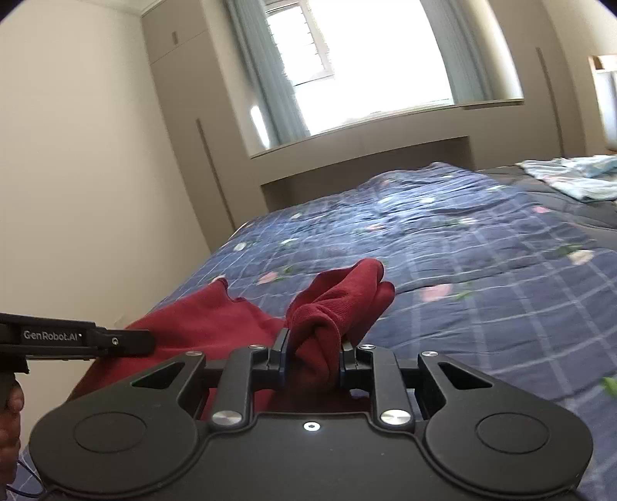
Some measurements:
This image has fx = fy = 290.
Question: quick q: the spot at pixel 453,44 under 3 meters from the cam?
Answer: yep

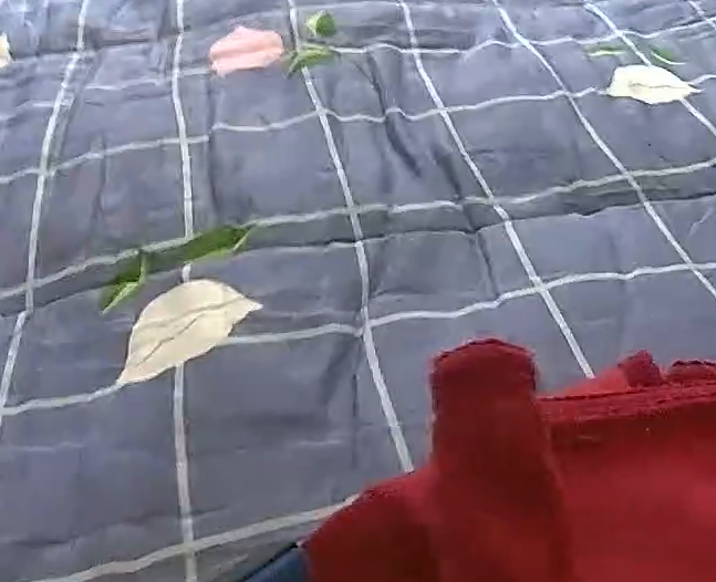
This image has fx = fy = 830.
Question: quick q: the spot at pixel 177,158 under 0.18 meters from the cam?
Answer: nope

